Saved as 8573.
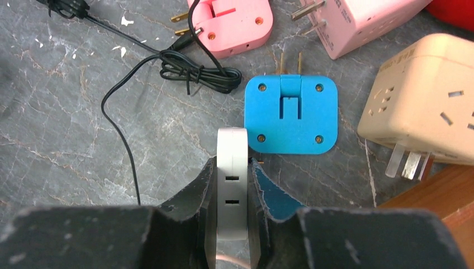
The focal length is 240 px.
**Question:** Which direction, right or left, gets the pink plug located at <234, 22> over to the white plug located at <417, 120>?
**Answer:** right

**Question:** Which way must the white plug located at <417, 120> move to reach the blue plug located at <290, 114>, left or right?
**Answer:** left

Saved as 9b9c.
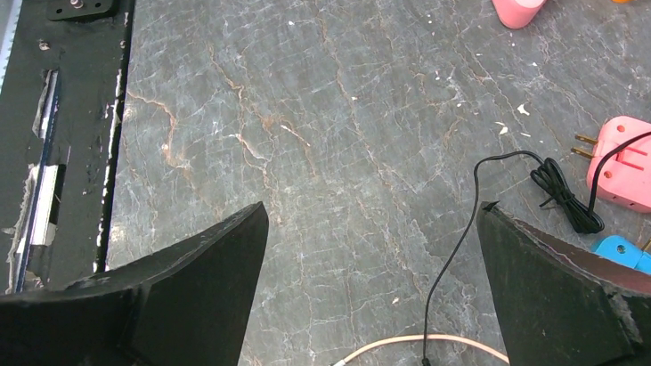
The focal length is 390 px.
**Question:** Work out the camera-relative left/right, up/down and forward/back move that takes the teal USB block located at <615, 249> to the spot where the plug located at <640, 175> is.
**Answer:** right: 28 millimetres; up: 49 millimetres; forward: 14 millimetres

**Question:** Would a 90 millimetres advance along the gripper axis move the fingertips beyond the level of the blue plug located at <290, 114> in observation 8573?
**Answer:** yes

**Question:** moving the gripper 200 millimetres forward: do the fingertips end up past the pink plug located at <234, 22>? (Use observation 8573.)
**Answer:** yes

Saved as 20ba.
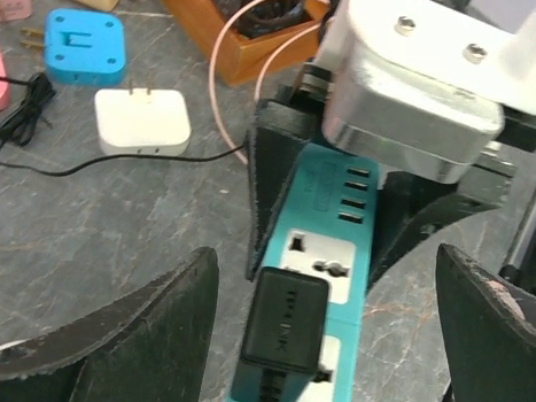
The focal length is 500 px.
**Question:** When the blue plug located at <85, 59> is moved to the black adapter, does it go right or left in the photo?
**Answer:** right

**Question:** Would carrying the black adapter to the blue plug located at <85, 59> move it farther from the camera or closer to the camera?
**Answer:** farther

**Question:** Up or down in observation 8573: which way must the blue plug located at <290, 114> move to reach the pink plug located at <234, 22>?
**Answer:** up

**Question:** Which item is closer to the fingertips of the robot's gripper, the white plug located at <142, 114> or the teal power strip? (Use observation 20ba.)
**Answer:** the teal power strip

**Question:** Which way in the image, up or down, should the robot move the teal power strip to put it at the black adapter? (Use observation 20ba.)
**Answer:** down

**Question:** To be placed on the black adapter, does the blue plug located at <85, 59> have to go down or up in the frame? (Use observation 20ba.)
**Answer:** down

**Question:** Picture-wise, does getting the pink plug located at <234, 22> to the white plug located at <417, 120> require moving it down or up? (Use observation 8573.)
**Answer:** down

